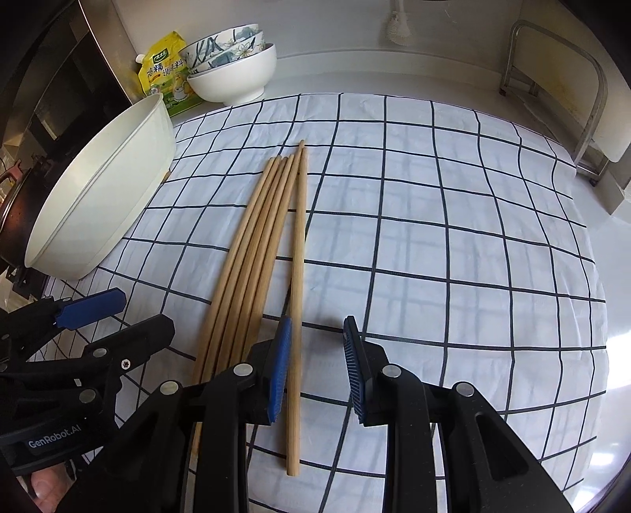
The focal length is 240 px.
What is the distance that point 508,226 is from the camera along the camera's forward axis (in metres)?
0.14

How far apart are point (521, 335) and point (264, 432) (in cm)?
16.3

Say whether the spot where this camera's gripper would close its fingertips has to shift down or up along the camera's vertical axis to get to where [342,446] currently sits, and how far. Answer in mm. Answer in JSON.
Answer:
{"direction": "down", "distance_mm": 56}

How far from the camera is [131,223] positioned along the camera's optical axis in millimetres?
192

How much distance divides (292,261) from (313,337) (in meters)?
0.05

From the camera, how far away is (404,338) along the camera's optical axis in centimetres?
12.3

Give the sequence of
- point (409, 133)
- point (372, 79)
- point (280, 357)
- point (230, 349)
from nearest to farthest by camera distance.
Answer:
point (280, 357) → point (230, 349) → point (409, 133) → point (372, 79)

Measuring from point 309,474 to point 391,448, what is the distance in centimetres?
8.2

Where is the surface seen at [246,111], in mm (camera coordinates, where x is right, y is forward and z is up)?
(-85, 240, 192)

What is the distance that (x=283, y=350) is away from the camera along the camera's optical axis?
9.4 centimetres

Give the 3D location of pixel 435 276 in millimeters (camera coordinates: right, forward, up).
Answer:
(71, 135, -5)

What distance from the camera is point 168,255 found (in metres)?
0.17

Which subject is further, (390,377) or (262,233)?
(262,233)

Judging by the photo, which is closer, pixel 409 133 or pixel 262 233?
pixel 262 233

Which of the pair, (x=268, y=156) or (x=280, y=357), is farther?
(x=268, y=156)

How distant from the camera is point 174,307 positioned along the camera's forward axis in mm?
151

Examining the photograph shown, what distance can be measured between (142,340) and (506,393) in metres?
0.20

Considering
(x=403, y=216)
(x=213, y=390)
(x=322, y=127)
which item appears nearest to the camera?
(x=213, y=390)

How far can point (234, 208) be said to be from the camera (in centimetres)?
18.1

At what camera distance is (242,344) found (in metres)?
0.13

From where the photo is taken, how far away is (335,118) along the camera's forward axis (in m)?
0.21

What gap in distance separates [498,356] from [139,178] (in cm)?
32.0

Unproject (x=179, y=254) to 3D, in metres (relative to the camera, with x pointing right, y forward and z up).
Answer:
(-0.110, 0.171, 0.011)

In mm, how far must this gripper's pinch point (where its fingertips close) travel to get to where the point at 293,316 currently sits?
19

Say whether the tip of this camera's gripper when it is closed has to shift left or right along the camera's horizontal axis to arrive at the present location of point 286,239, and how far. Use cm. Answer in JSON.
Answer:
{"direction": "left", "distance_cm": 2.1}

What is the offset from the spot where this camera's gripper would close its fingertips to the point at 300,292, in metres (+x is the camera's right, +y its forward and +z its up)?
(-0.011, 0.013, 0.023)

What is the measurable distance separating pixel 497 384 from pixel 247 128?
316 millimetres
